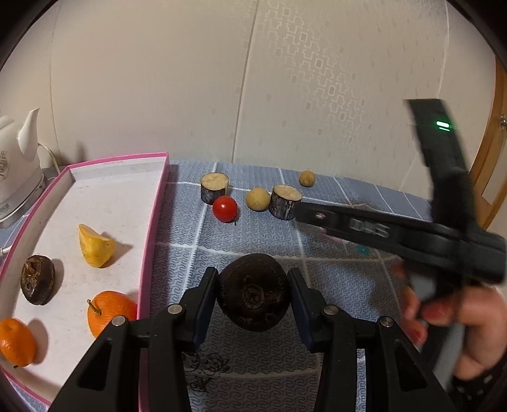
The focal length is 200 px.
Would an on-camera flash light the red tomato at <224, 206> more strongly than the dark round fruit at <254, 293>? No
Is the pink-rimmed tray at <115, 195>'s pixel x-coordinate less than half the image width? Yes
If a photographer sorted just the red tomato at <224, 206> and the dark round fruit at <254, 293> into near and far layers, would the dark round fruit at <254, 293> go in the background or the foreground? The foreground
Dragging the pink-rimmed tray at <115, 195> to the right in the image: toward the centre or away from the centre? Toward the centre
